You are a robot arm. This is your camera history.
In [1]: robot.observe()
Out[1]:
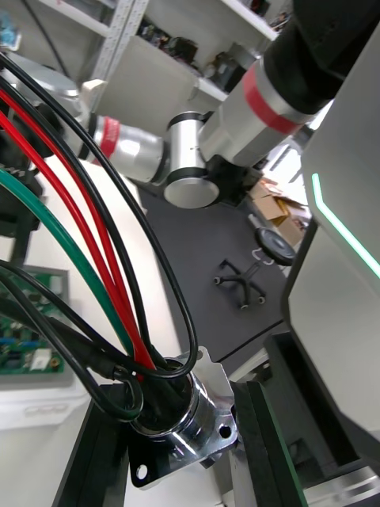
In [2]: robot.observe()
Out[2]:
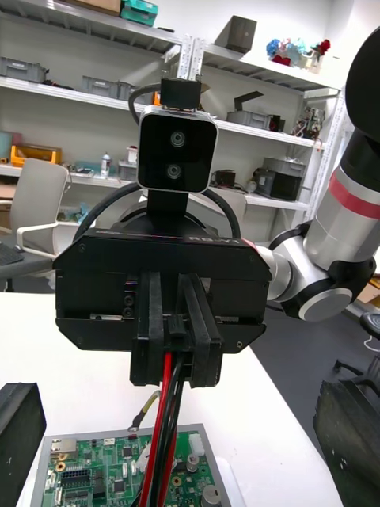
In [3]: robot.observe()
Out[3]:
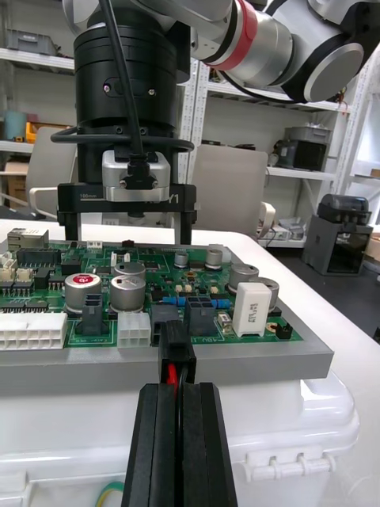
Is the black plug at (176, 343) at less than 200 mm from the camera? yes
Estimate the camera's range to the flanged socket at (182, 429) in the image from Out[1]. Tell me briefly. It's about 93 mm away.
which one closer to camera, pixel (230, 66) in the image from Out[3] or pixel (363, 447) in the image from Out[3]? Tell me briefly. That's pixel (363, 447) in the image from Out[3].
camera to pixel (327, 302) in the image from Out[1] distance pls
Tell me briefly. About 221 mm.
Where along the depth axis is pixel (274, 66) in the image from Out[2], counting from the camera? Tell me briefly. Roughly 2593 mm.
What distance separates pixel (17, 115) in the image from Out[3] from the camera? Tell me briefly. Around 2394 mm.
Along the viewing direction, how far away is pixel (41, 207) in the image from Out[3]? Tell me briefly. Roughly 1620 mm from the viewpoint.
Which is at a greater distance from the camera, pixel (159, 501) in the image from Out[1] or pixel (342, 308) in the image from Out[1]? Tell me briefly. Pixel (159, 501) in the image from Out[1] is the farther one.
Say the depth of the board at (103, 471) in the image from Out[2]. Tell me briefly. I'd say 325 mm.
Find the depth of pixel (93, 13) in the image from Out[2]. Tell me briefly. Roughly 2175 mm from the viewpoint.
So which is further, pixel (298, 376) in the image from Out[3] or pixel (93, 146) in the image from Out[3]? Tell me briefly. Pixel (93, 146) in the image from Out[3] is deeper.
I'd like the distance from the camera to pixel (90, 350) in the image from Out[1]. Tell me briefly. That's 87 mm.
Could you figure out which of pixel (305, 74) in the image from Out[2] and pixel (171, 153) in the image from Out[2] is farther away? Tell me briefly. Pixel (305, 74) in the image from Out[2] is further away.
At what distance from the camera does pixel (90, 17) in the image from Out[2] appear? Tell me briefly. About 2181 mm from the camera.
